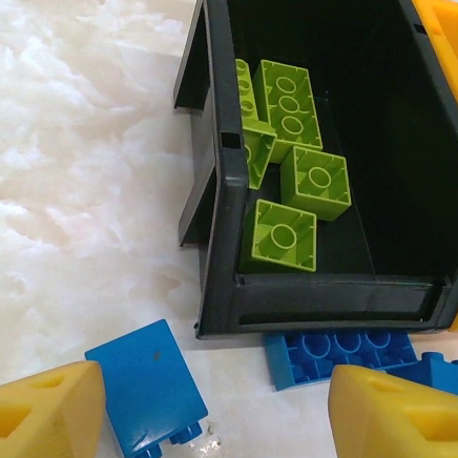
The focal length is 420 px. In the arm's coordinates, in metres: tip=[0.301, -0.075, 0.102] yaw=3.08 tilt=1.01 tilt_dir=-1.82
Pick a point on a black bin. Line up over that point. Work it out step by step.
Black bin: at (222, 188)
Going straight down, the gripper lands at: (168, 413)
Offset right in the image ≈ 0.005 m
Offset up in the image ≈ 0.065 m
Image right, in the arm's axes = (cos(yaw), sin(yaw)) = (cos(3.08), sin(3.08)) = (-0.998, 0.062)
Image up, in the arm's axes = (-sin(yaw), cos(yaw)) = (-0.062, -0.998)
Move = offset right × image right + offset up × image up = 0.005 × (-0.998, 0.062) + 0.065 × (-0.062, -0.998) = (-0.009, -0.065) m
Target = tip + move = (0.301, -0.075) + (-0.009, -0.065) = (0.292, -0.140) m
Length of the move = √((-0.009)² + (-0.065)²) = 0.066 m
Lined up already (within 0.02 m)? 0.066 ≥ 0.02, so no
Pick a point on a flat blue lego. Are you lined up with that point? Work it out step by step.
Flat blue lego: at (347, 356)
Going straight down, the gripper lands at: (168, 413)
Offset right in the image ≈ 0.082 m
Offset up in the image ≈ 0.029 m
Image right, in the arm's axes = (cos(yaw), sin(yaw)) = (cos(3.08), sin(3.08)) = (-0.998, 0.062)
Image up, in the arm's axes = (-sin(yaw), cos(yaw)) = (-0.062, -0.998)
Move = offset right × image right + offset up × image up = 0.082 × (-0.998, 0.062) + 0.029 × (-0.062, -0.998) = (-0.084, -0.024) m
Target = tip + move = (0.301, -0.075) + (-0.084, -0.024) = (0.217, -0.099) m
Length of the move = √((-0.084)² + (-0.024)²) = 0.087 m
Lined up (within 0.02 m)? 0.087 ≥ 0.02, so no
